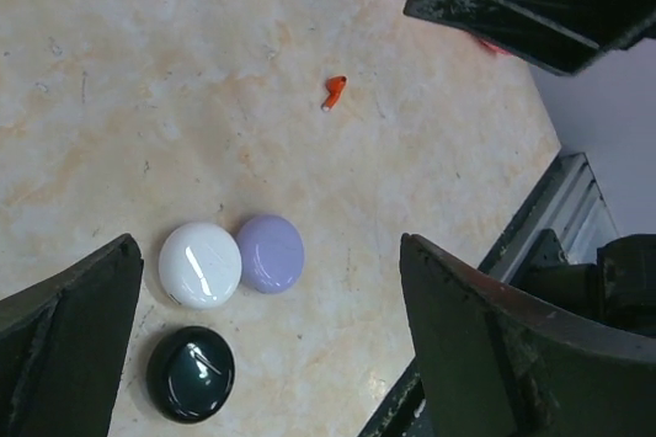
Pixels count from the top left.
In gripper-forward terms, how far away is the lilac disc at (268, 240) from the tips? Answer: Approx. 0.083 m
